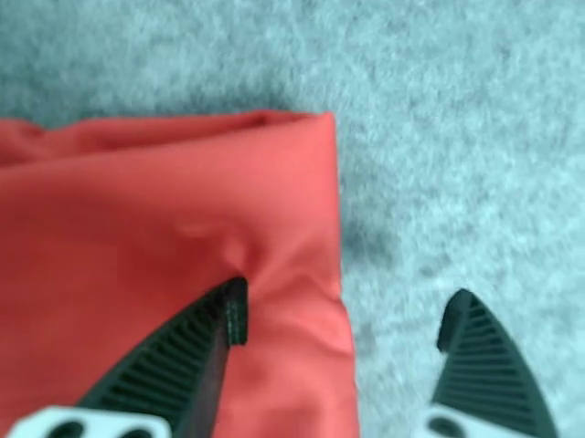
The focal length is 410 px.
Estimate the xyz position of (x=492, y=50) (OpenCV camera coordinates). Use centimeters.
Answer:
(6.0, -4.8, 12.2)

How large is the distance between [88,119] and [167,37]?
37 mm

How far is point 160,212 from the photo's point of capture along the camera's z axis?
133 millimetres

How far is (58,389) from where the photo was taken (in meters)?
0.143

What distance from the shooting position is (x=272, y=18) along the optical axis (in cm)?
12.6

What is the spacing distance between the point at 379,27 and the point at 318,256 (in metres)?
0.071

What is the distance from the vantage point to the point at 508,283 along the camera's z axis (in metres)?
0.142

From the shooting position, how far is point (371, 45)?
0.125 meters

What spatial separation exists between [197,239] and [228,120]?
0.039 meters

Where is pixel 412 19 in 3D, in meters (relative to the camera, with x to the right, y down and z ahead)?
(0.037, -0.057, 0.122)

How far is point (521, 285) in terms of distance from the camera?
5.59 inches

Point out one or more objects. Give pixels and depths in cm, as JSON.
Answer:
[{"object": "folded red shirt", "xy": [136, 210], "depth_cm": 13.3}]

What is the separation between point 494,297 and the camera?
0.473 feet

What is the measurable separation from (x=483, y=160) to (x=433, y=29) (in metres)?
0.043

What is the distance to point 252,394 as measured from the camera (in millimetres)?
136
